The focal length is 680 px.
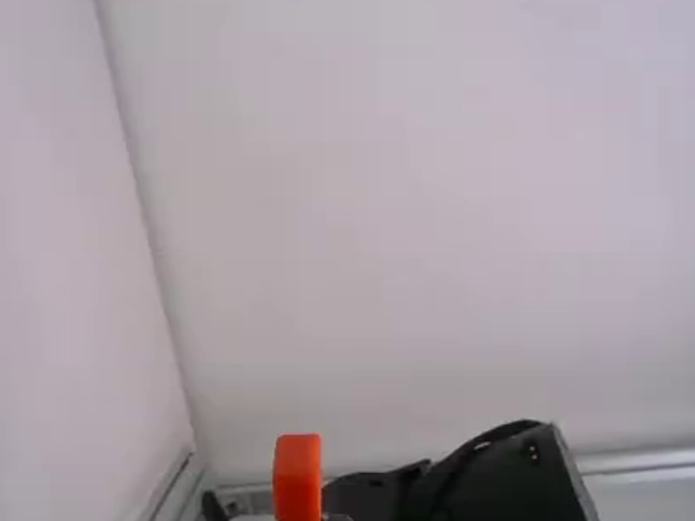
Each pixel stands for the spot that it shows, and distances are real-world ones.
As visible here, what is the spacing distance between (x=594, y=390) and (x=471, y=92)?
17.61 inches

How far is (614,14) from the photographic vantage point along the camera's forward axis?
0.861 metres

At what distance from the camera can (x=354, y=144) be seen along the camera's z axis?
0.909 m

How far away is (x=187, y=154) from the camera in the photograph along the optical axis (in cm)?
92.6

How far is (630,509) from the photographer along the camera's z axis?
0.944 meters

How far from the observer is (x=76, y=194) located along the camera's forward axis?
752mm

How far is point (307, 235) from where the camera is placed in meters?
0.936

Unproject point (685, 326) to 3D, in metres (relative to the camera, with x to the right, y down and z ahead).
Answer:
(0.459, 0.092, 0.932)

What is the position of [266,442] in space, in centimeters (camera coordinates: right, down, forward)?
(-12.3, 27.5, 99.5)

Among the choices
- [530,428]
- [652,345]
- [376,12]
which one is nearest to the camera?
[530,428]

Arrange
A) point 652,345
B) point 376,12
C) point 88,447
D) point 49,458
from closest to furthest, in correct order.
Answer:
point 49,458, point 88,447, point 376,12, point 652,345

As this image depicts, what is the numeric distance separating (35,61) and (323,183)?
0.381 m

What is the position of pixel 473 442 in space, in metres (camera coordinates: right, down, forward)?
(0.052, 0.076, 0.279)

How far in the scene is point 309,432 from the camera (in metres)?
0.990

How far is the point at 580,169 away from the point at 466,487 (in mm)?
711

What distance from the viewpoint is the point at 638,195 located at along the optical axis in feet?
2.954

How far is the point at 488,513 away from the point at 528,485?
0.063ft

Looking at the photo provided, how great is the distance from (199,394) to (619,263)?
2.037ft

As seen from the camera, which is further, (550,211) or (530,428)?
(550,211)

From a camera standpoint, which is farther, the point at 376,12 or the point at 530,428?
the point at 376,12

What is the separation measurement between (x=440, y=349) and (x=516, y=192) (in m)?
0.238

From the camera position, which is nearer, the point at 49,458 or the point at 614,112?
the point at 49,458

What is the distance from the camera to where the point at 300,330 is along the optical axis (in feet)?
3.159
